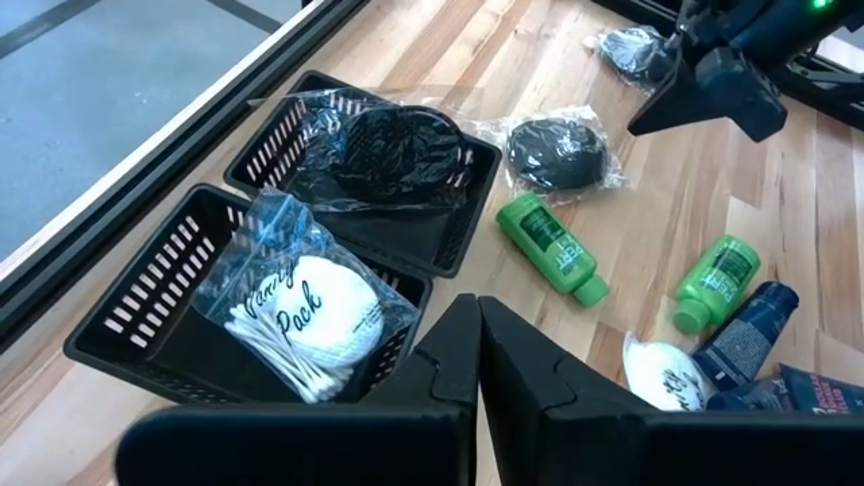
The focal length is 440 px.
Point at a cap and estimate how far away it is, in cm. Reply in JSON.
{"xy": [691, 316], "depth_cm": 32.5}
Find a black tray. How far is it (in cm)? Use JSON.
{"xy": [424, 238], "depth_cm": 32.8}
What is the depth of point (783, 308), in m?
0.34
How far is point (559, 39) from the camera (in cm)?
48.2
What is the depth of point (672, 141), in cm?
44.0
